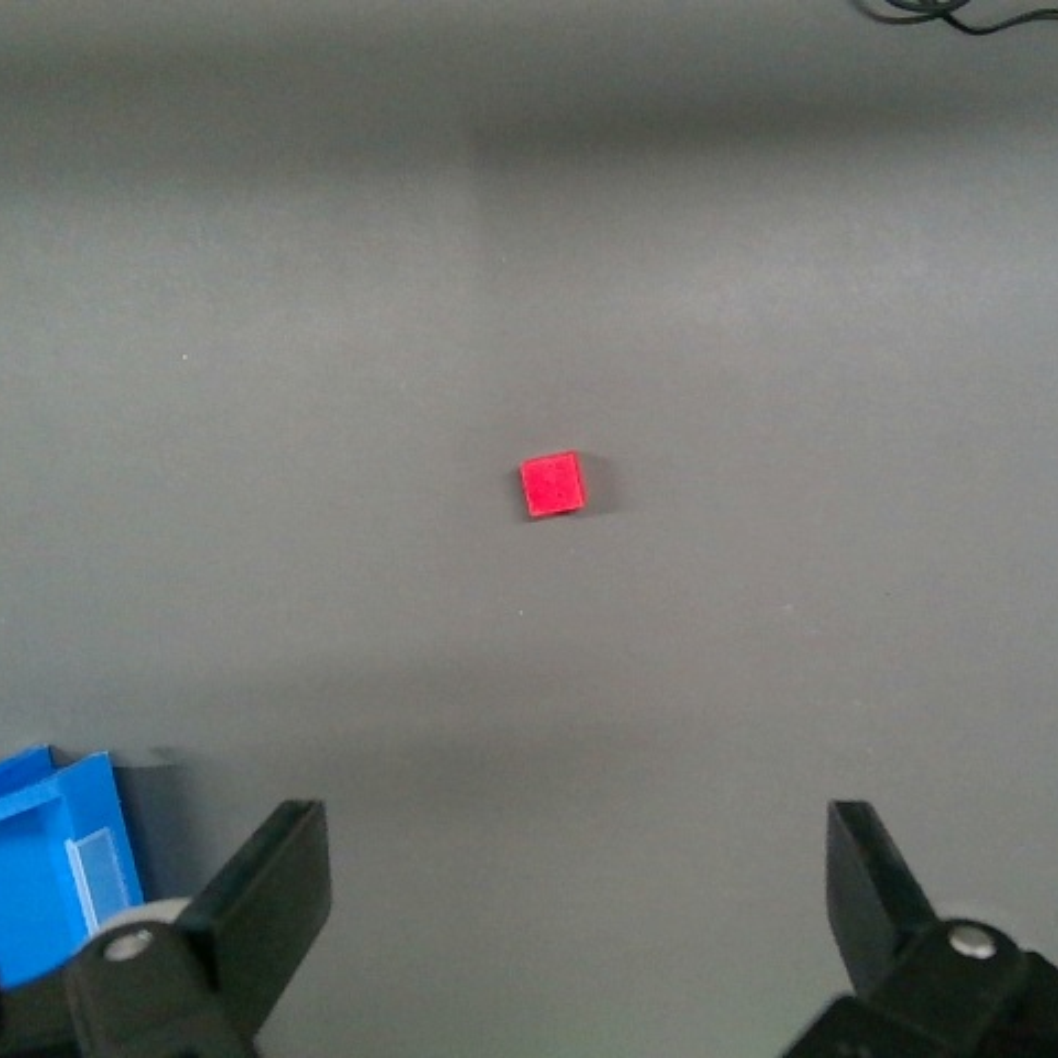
Exceeds 20mm in width: the red cube? True or false?
=> true
